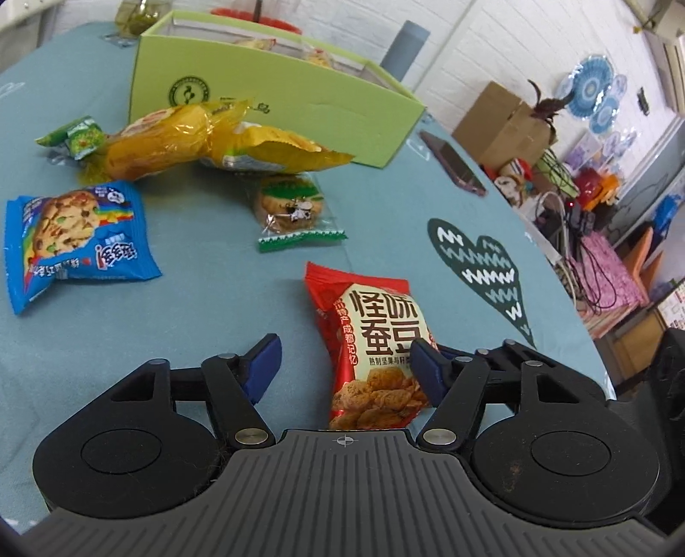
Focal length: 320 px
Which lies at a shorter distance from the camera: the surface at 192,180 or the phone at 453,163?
The surface at 192,180.
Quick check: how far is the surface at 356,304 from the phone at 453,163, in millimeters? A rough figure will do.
About 418 mm.
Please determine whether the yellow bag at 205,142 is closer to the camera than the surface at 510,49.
Yes.
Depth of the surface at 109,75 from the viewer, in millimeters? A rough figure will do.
About 259 mm.
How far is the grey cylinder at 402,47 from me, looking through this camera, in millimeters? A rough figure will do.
About 542 mm.
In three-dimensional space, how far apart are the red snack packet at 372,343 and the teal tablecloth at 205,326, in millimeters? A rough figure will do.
About 88 mm.
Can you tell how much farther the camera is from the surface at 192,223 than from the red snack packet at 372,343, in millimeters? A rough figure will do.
About 48 mm.
